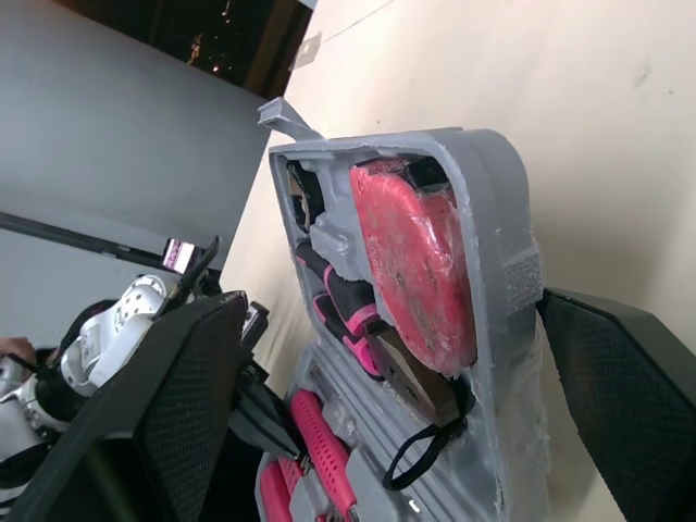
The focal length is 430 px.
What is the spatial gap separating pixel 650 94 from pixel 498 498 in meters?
0.143

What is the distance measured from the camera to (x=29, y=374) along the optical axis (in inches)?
15.44

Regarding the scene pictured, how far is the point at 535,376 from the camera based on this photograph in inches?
3.90

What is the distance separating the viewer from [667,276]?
12.6cm

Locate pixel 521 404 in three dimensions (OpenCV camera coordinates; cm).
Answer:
(4.0, 3.3, 10.0)

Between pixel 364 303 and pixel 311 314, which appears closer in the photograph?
pixel 364 303

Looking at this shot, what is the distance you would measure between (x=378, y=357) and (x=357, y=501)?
0.076 m

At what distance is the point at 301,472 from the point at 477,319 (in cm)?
21.2

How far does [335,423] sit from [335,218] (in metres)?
0.119

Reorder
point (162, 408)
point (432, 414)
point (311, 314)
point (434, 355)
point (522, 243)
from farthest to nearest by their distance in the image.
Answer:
1. point (311, 314)
2. point (432, 414)
3. point (434, 355)
4. point (522, 243)
5. point (162, 408)

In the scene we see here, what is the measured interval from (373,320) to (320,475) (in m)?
0.108

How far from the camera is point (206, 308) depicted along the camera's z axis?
0.275 feet

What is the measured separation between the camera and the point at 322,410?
0.261m

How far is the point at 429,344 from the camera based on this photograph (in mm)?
116

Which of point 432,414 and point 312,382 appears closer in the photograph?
point 432,414

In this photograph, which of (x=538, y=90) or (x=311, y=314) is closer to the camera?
(x=538, y=90)

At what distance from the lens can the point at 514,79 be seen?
0.216 meters

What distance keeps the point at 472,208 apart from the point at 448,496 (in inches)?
4.67

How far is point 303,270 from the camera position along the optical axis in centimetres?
25.0

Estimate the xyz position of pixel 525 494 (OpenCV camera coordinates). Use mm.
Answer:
(45, 60, 109)

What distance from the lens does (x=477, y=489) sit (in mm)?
140

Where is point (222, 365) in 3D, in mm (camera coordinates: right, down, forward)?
(-25, 20, 84)

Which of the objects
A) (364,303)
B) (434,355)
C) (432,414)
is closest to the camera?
(434,355)
